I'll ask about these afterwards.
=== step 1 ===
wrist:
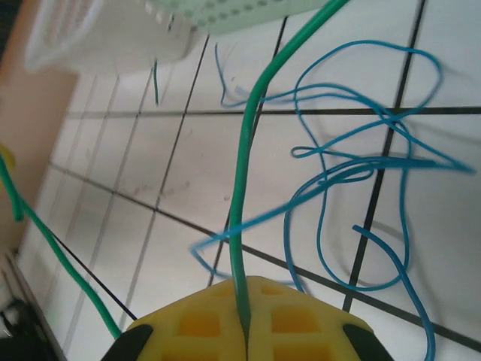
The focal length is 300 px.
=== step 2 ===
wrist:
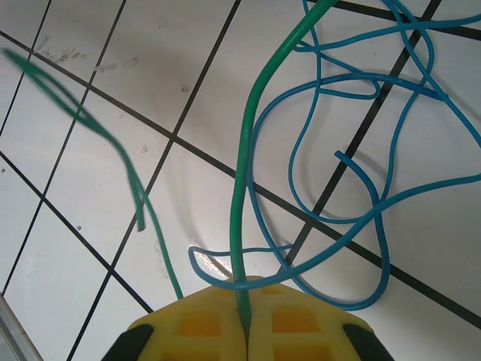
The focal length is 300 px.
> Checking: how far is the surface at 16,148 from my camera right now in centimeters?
Approx. 27.0 centimeters.
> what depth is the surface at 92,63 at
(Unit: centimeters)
Approx. 23.0 centimeters.
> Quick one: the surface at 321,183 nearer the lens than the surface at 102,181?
Yes.
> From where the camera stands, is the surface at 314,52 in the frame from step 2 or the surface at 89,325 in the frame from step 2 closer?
The surface at 314,52 in the frame from step 2.
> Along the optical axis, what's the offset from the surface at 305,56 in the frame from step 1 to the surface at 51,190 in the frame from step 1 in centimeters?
Approx. 31.3 centimeters.
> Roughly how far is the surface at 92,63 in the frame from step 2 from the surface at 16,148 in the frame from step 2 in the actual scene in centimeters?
Approx. 11.6 centimeters.
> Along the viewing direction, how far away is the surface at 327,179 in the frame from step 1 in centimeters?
Approx. 17.7 centimeters.
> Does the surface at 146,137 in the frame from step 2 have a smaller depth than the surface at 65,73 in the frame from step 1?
Yes.
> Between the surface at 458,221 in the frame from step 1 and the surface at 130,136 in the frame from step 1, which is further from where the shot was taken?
The surface at 130,136 in the frame from step 1.
